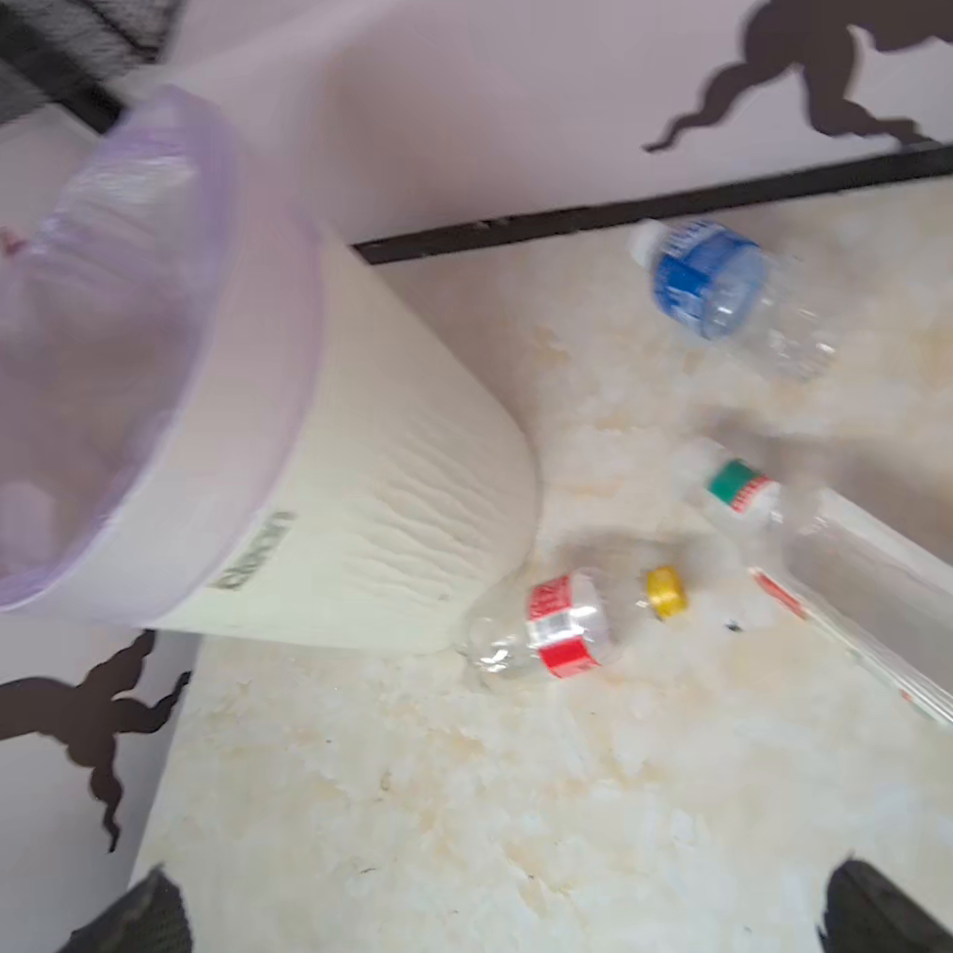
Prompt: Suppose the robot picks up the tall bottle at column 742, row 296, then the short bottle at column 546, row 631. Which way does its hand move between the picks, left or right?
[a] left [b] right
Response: a

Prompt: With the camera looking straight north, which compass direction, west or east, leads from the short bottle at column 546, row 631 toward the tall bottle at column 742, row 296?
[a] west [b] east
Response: b

